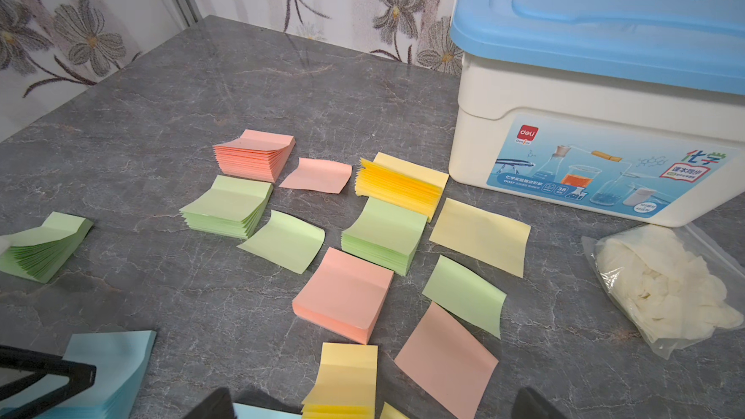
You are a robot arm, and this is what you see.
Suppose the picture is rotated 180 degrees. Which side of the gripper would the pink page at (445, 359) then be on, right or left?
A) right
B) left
B)

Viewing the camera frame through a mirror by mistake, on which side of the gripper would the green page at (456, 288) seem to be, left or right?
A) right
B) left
B)

